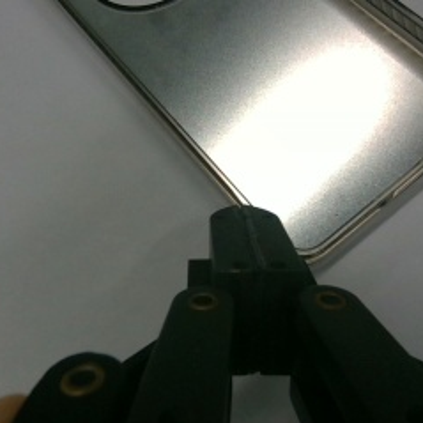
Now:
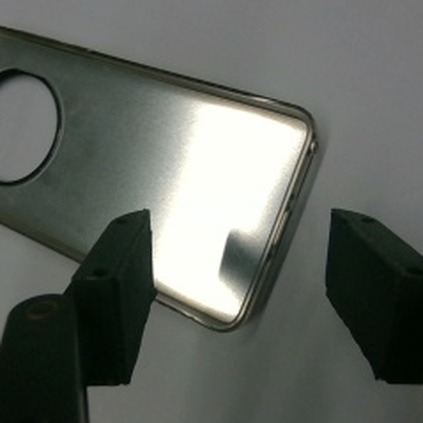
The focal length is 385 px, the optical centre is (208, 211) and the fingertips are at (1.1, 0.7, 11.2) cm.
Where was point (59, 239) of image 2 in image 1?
[141, 80]
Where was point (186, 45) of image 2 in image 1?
out of view
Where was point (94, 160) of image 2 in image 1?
[222, 24]
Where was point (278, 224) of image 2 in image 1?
[409, 176]
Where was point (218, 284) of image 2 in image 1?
[303, 207]
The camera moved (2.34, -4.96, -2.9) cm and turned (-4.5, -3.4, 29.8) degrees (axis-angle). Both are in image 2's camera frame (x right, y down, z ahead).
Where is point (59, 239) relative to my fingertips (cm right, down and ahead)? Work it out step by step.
In image 1: (141, 80)
Lens distortion: small
With the camera's turn undone = (141, 80) rotated by (4.5, 3.4, -29.8) degrees = (97, 95)
Parallax in y = 95 − 239 = -144 px
Pixels from centre = 95 − 211 = -116 px
Depth = (focal length × move down − pixels from centre × move ahead) / parallax = (385 × (-4.96) − (-116) × (-2.9)) / (-144) = (-1909.6 − 336.4) / (-144) = -2246 / (-144) = 15.6 cm
Right of the camera = (x − centre x) × depth / focal length = (59 − 208) × 15.6 / 385 = -6.0 cm
Down from the camera = (y − centre y) × depth / focal length = (239 − 211) × 15.6 / 385 = 1.1 cm
From the fingertips = (right, down, depth) − fingertips = (-6.0, 1.1, 15.6) − (1.1, 0.7, 11.2) = (-7.1, 0.4, 4.4) cm
Between the fingers? no
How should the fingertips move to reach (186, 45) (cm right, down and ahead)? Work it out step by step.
In image 1: out of view, so can't triangulate
Depth ≈ 15.1 cm
Right of the camera = (x − centre x) × depth / focal length = (186 − 208) × 15.1 / 385 = -0.9 cm
Down from the camera = (y − centre y) × depth / focal length = (45 − 211) × 15.1 / 385 = -6.5 cm
From the fingertips = (right, down, depth) − fingertips = (-0.9, -6.5, 15.1) − (1.1, 0.7, 11.2) = (-2.0, -7.2, 3.9) cm
Between the fingers? no
